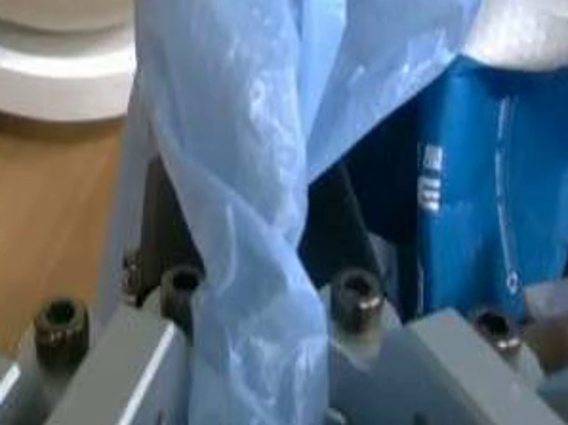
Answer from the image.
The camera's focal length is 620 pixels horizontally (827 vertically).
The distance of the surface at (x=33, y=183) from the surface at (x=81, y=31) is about 136 millimeters.
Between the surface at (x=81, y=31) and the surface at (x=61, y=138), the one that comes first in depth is the surface at (x=81, y=31).
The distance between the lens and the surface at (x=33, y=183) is 549 millimeters.
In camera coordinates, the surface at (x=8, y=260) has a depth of 515 millimeters.
